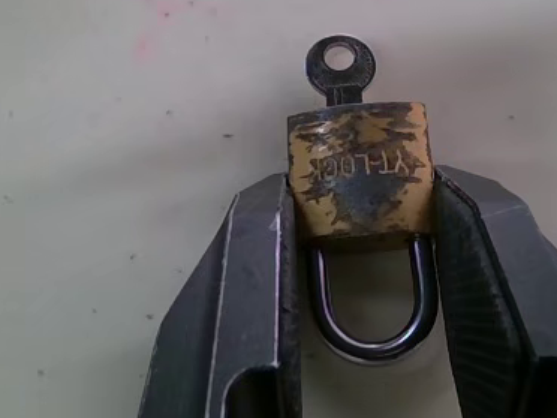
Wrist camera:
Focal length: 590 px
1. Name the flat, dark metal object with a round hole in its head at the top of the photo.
A key
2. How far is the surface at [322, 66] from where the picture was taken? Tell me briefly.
The surface at [322, 66] sits about 108 millimetres away.
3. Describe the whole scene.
A worn, brass-coloured padlock with a key in it is between two dark gripper jaws, with its shiny metal shackle pointing toward the bottom of the photo. Behind it is a pale, off-white surface with small dark specks and a faint pink mark near the top.
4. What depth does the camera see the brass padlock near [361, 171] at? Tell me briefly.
93 millimetres, roughly.
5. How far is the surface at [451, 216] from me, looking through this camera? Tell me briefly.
81 millimetres or so.
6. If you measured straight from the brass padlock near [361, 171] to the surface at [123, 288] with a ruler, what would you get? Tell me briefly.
Estimated: 48 millimetres.
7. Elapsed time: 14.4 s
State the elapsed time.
14.4 s
